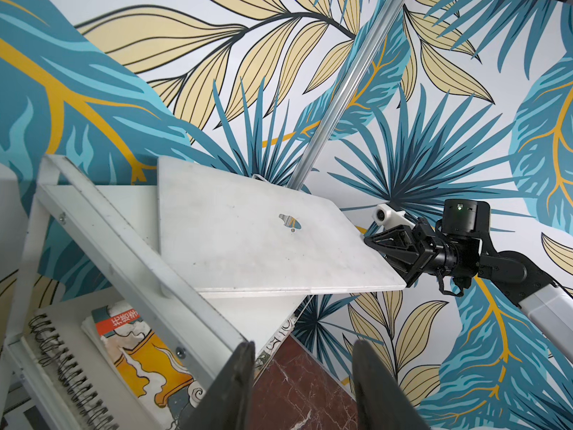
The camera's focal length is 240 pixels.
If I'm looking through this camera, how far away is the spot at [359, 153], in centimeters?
It's roughly 64.9 cm from the lens.

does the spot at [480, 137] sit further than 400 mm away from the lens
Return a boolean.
True

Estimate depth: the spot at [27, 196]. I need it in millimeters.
264 mm.

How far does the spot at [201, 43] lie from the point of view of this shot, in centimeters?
It's about 31.3 cm away.

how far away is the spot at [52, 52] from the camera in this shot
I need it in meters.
I'd say 0.221 m.

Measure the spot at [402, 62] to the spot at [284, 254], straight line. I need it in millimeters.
Best guess: 594 mm.

